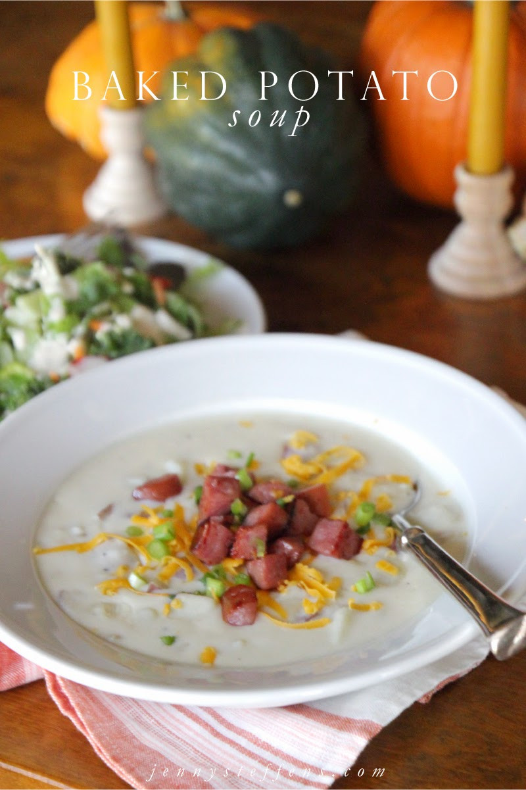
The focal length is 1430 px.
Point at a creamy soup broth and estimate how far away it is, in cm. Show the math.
Location: (202, 612)
Edges: (38, 546), (464, 537)
Size in pixels = √((464 − 38)² + (546 − 537)²) = 426 px
Real size ≈ 16.4 cm
Depth = focal length × real size ÷ size in pixels = 1430 × 16.4 ÷ 426 = 55.1 cm
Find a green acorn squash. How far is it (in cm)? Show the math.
Location: (260, 154)
Edges: (212, 32), (298, 243)
Size in pixels = √((298 − 212)² + (243 − 32)²) = 228 px
Real size ≈ 12.7 cm
Depth = focal length × real size ÷ size in pixels = 1430 × 12.7 ÷ 228 = 79.7 cm
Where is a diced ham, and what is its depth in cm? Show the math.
Location: (334, 539)
Edges: (312, 533), (361, 545)
Size in pixels = √((361 − 312)² + (545 − 533)²) = 50 px
Real size ≈ 1.9 cm
Depth = focal length × real size ÷ size in pixels = 1430 × 1.9 ÷ 50 = 54.3 cm
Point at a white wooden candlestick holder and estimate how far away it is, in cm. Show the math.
Location: (124, 173)
Edges: (122, 110), (124, 224)
Size in pixels = √((124 − 122)² + (224 − 110)²) = 114 px
Real size ≈ 7.1 cm
Depth = focal length × real size ÷ size in pixels = 1430 × 7.1 ÷ 114 = 89.1 cm
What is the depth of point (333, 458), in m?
0.602
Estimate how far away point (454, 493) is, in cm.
58.2
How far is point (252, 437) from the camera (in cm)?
61.9
